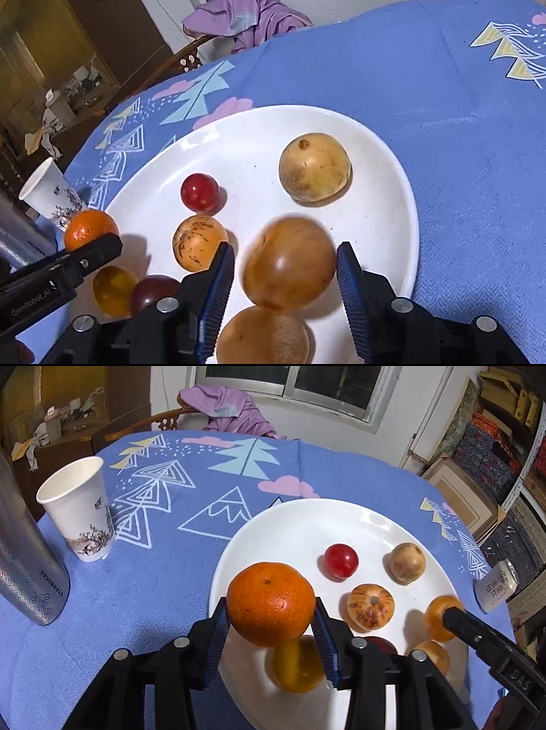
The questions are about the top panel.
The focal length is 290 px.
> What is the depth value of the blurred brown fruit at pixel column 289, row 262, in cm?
Around 10.6 centimetres.
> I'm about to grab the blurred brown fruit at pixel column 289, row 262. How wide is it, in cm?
I'd estimate 3.5 centimetres.
